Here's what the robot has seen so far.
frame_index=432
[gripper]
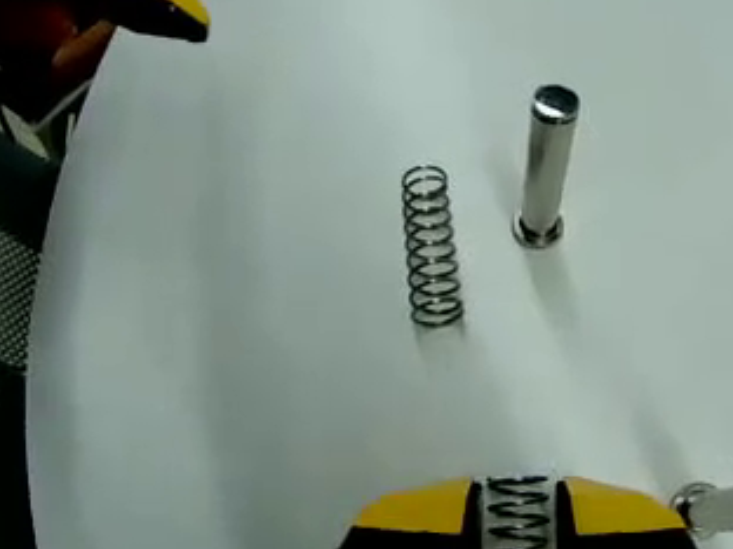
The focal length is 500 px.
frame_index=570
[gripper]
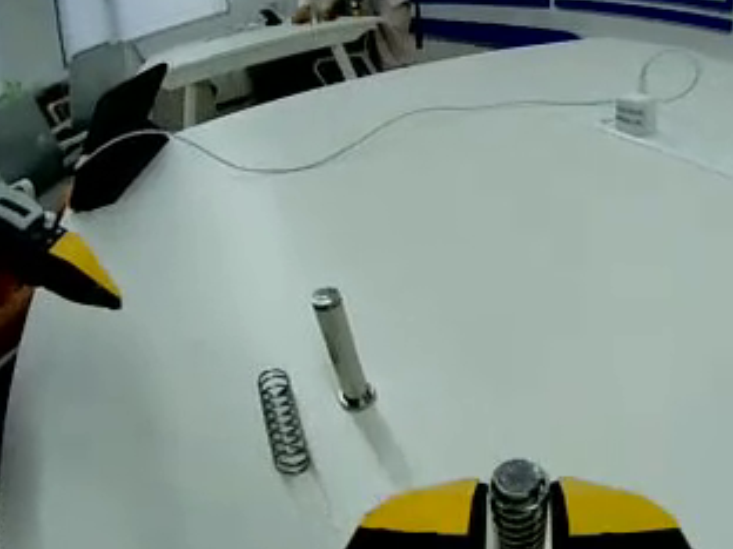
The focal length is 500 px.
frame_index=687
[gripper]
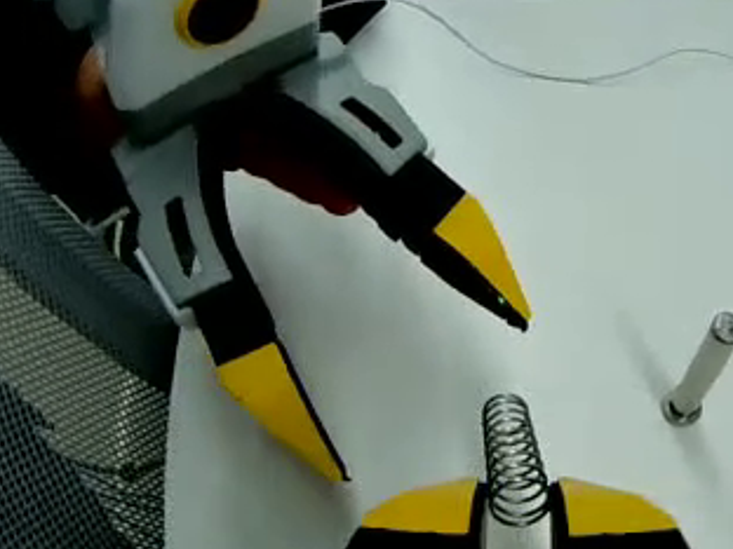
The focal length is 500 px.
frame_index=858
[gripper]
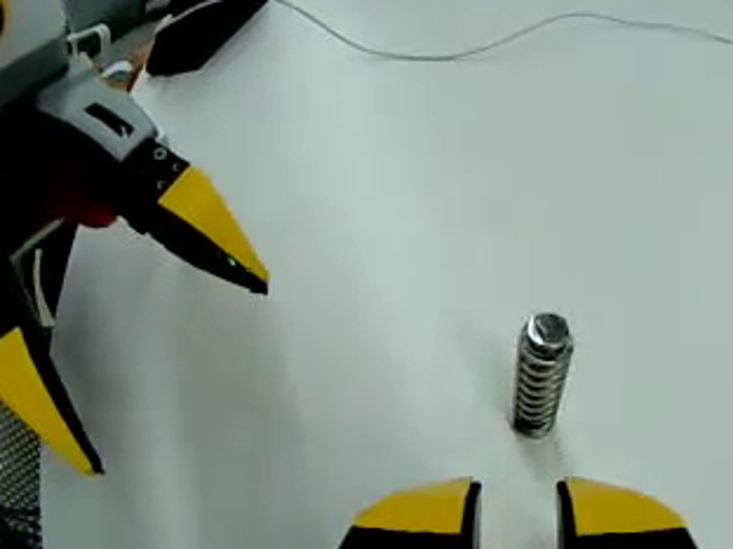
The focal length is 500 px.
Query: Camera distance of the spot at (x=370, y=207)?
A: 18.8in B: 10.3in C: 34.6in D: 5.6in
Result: B
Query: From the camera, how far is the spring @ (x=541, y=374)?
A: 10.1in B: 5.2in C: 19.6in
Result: B
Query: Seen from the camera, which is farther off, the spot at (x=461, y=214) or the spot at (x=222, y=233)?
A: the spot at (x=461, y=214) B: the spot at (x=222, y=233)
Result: A
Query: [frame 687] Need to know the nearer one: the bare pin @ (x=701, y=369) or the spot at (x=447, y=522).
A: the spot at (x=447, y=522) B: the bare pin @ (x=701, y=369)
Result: A
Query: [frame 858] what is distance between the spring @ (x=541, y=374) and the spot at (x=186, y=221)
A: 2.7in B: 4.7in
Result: B
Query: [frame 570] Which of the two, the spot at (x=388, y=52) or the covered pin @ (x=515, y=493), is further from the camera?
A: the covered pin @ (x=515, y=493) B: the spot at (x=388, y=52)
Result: B
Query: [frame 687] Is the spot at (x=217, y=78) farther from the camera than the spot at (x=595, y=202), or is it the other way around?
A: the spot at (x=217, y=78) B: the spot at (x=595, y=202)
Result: B
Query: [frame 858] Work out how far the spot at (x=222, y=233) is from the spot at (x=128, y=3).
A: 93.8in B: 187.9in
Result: A
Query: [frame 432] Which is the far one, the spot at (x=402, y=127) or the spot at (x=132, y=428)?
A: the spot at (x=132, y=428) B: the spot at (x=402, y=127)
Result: B
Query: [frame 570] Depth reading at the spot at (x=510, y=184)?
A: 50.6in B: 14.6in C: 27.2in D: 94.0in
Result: B
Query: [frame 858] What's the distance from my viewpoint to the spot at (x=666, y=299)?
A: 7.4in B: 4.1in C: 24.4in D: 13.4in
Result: A
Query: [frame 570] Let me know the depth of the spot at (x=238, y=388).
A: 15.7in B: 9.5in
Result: B
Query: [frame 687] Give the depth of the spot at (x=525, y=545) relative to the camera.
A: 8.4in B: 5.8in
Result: B
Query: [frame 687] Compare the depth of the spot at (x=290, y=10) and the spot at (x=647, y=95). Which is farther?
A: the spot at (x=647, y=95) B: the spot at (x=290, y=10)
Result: A
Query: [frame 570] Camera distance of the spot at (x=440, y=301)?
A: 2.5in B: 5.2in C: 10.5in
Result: C
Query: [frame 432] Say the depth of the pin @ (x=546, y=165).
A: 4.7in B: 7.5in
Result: A
